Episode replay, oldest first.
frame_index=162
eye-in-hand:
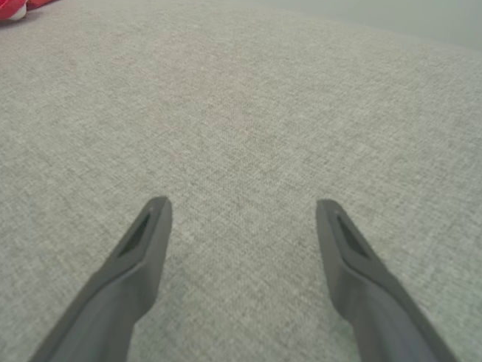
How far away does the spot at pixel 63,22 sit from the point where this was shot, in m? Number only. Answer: 0.315
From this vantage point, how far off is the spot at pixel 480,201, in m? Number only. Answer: 0.124
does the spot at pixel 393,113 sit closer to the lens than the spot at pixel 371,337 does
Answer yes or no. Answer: No.
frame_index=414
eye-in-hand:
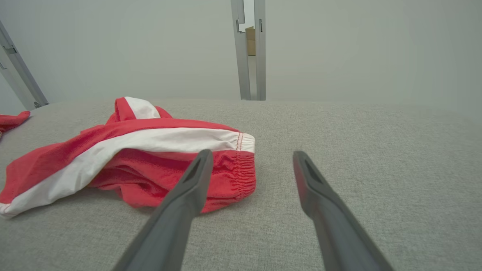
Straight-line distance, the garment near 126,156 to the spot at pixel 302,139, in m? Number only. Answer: 0.221
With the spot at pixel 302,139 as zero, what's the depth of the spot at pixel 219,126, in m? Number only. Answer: -0.080
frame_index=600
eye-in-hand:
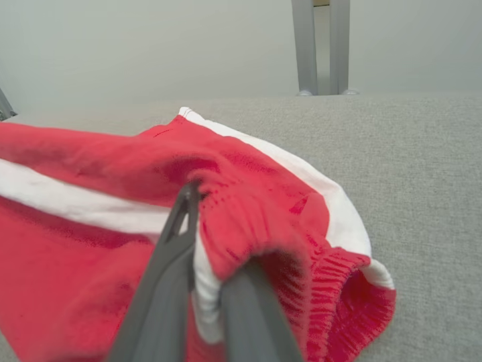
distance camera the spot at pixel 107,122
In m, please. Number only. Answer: 0.429
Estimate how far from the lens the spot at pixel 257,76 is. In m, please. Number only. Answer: 0.717
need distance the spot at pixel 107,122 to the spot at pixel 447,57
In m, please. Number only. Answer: 0.567
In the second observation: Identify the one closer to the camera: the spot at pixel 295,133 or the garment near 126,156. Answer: garment near 126,156
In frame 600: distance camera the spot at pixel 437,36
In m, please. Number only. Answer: 0.578
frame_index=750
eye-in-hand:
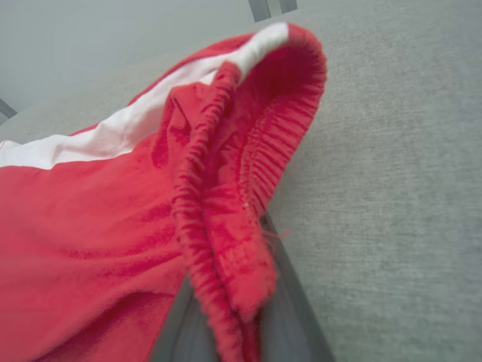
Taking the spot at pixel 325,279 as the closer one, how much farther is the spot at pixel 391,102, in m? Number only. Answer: 0.037
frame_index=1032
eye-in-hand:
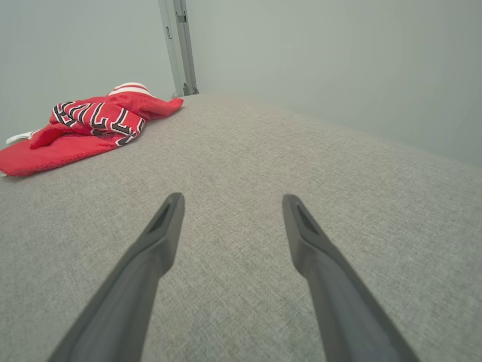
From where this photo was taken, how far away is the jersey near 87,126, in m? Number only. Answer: 0.314
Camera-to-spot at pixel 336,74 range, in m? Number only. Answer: 0.596
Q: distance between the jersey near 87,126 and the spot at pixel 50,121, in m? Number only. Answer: 0.064
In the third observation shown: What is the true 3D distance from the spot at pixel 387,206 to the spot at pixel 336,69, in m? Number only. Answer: 0.496
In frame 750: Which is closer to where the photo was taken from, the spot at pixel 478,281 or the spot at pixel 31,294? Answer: spot at pixel 478,281
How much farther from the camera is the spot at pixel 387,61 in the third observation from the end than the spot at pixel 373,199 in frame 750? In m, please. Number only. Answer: 0.525
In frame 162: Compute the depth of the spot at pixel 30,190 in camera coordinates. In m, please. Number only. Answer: 0.142
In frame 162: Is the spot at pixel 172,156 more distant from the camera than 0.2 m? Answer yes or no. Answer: No.
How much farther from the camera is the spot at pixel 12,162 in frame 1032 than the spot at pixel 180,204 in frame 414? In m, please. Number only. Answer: 0.188
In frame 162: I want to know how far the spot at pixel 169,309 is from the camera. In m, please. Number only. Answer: 0.101
